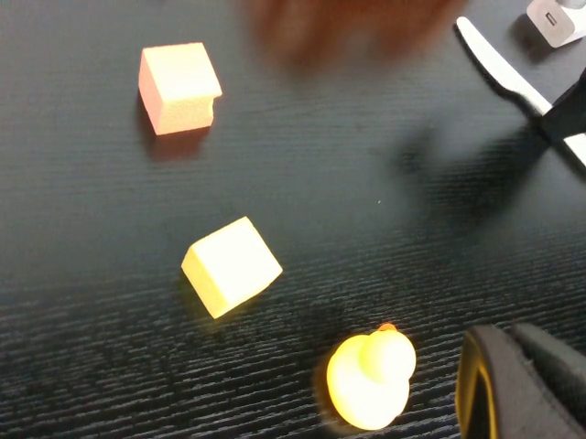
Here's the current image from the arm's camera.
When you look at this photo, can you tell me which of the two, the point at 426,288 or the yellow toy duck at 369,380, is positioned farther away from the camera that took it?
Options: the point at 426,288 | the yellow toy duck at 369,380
the point at 426,288
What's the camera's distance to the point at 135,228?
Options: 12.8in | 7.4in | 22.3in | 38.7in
12.8in
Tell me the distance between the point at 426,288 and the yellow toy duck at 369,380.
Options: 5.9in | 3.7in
3.7in
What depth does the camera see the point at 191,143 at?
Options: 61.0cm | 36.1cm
36.1cm
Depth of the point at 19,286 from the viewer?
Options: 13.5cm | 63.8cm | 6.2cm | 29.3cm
29.3cm
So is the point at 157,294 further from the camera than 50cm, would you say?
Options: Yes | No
No
